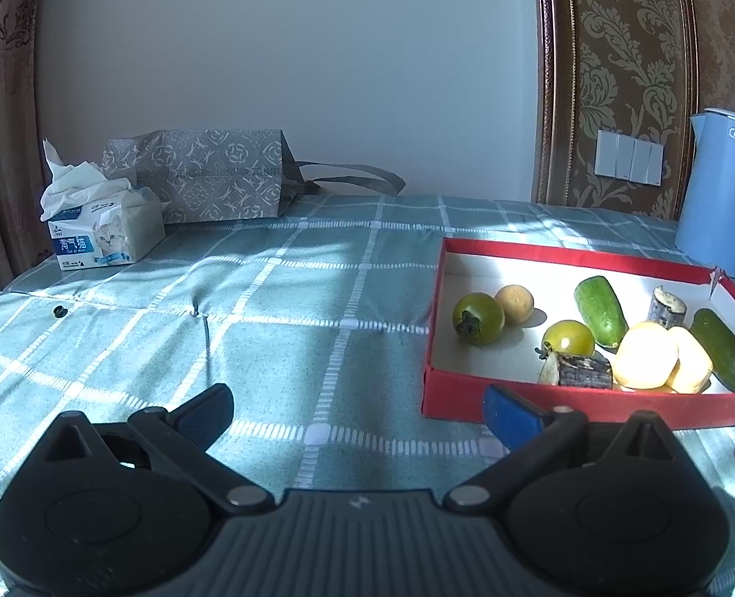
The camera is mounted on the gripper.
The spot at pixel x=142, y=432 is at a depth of 7.7 centimetres.
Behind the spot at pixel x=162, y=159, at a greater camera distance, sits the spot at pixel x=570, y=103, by 10.8 centimetres.
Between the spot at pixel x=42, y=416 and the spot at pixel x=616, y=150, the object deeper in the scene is the spot at pixel x=616, y=150.
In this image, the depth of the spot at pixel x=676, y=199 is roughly 60.1 centimetres.
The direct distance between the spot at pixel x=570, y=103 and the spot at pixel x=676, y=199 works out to 33.9 centimetres.
